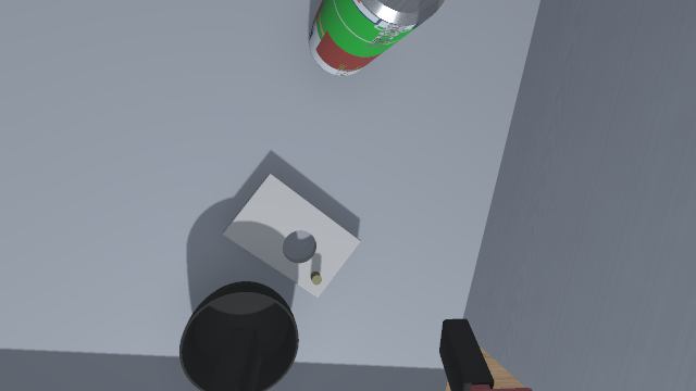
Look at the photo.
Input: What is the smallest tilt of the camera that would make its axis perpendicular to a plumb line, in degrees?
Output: 74 deg
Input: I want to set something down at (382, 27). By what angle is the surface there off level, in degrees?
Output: 90 deg
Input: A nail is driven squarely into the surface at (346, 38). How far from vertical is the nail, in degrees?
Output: 90 deg
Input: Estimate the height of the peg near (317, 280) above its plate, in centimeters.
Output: 0.9 centimeters
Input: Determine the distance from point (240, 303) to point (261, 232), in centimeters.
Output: 6.3 centimeters
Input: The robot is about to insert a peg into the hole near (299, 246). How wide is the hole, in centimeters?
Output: 2.8 centimeters
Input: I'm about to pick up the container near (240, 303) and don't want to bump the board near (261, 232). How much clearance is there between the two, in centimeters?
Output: 1.5 centimeters
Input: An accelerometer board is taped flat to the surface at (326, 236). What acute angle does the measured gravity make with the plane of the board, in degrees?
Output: 90 deg
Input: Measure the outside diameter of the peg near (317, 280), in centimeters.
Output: 0.8 centimeters
